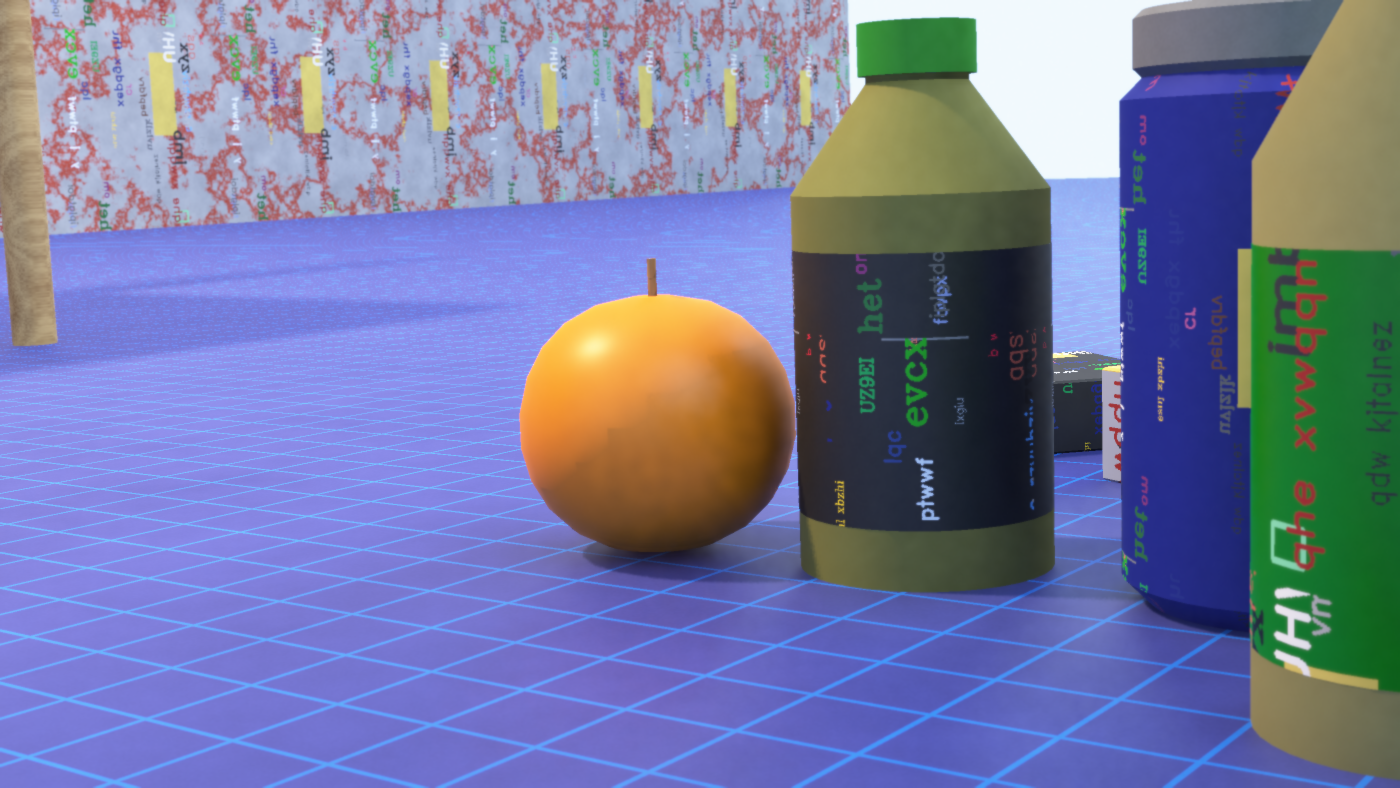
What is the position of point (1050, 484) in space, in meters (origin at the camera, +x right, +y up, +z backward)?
(0.088, -0.023, -0.456)

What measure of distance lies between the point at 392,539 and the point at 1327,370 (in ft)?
0.983

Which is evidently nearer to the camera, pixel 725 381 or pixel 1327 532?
pixel 1327 532

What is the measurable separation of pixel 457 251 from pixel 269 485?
1.638m

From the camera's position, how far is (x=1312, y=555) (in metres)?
0.307

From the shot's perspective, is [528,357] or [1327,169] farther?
[528,357]

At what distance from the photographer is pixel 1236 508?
1.268 ft

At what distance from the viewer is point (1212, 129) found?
379 mm

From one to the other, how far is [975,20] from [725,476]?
0.130 meters

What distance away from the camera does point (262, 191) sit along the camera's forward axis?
3911mm

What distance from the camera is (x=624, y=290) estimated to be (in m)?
1.480

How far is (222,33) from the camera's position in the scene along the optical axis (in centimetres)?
380.6

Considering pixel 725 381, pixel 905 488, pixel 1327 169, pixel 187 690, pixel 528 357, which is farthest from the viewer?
pixel 528 357

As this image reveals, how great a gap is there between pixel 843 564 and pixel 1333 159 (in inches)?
7.31

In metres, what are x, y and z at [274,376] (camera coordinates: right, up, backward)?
(-0.223, 0.009, -0.953)

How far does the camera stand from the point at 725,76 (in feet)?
17.204

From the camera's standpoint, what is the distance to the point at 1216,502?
1.276 ft

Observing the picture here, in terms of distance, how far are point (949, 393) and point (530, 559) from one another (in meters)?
0.129

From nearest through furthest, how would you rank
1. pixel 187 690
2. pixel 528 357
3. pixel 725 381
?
pixel 187 690
pixel 725 381
pixel 528 357

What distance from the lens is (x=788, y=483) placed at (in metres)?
0.592

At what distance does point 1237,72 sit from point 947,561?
134 millimetres

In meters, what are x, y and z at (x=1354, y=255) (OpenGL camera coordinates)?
(0.106, 0.022, -0.295)

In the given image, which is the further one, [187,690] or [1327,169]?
[187,690]
